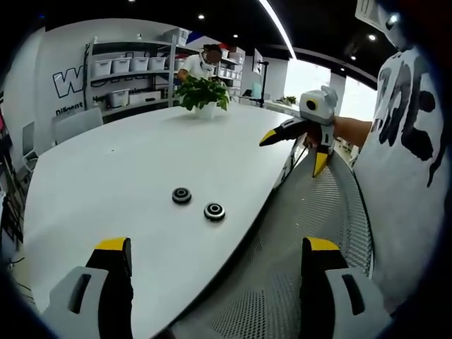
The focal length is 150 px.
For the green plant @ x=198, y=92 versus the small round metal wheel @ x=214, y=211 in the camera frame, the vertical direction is up.
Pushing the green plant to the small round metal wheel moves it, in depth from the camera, closer
